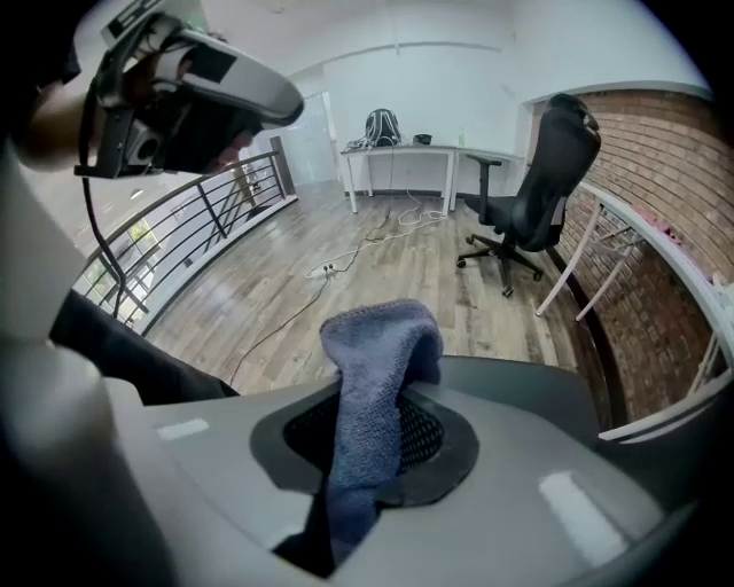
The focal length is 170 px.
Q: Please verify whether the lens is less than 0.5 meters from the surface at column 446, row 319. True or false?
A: False
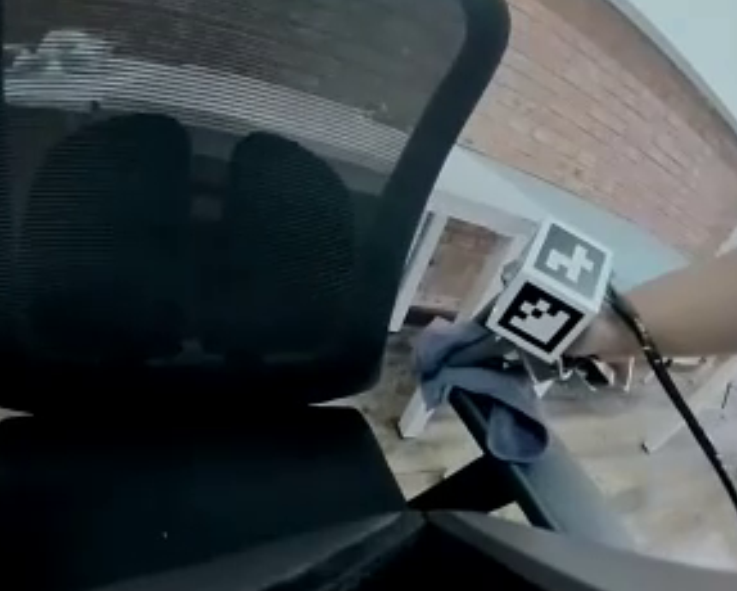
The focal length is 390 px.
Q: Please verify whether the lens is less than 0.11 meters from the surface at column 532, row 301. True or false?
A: False
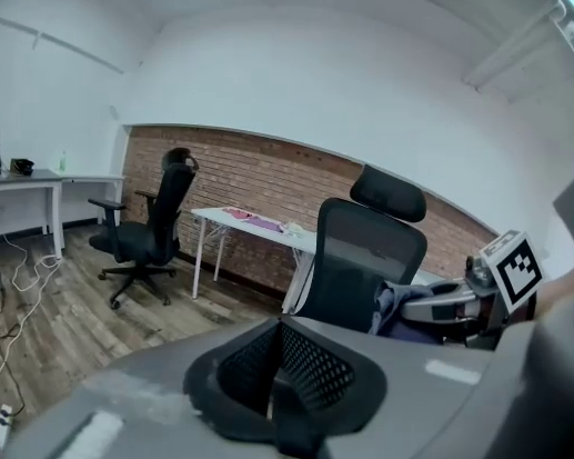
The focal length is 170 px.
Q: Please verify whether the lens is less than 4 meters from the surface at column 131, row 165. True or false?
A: True
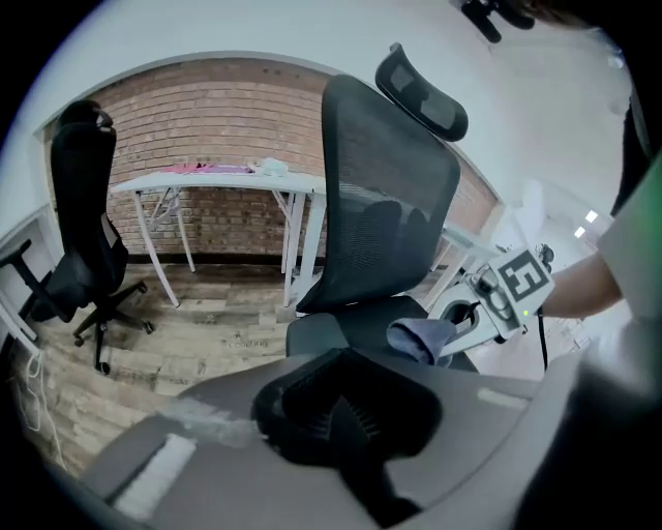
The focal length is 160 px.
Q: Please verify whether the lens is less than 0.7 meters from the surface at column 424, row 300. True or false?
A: False
